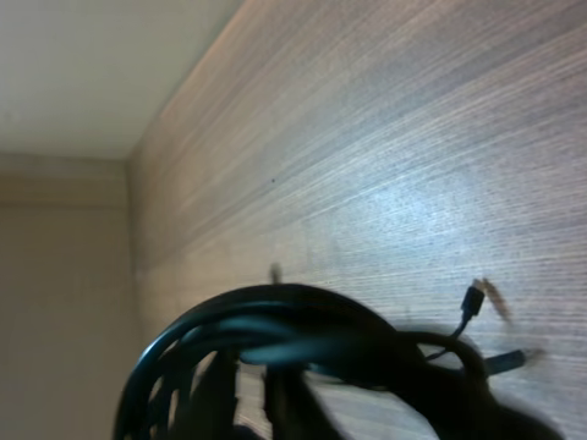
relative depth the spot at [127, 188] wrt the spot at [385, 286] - 57.9cm
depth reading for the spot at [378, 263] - 32.6cm
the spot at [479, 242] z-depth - 26.1cm
